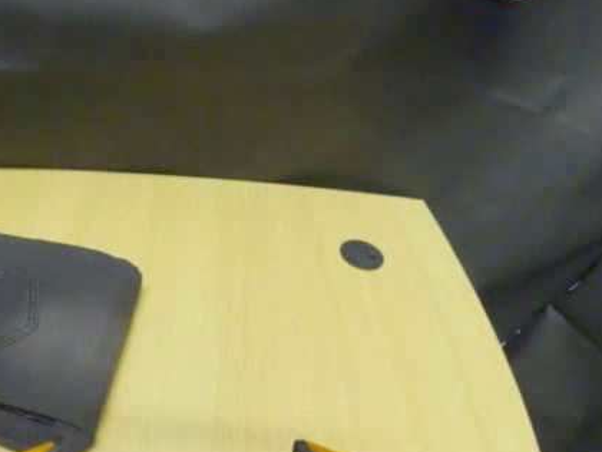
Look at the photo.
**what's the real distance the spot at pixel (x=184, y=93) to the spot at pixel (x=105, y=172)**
18.1 centimetres

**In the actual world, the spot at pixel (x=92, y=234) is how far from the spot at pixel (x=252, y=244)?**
19.1 centimetres

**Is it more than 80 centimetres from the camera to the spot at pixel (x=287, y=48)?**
No

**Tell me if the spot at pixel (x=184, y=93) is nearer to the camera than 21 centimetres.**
No

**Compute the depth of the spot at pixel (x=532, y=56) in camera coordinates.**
50.9 centimetres

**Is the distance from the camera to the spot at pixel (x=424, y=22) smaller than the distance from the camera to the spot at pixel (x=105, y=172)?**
Yes

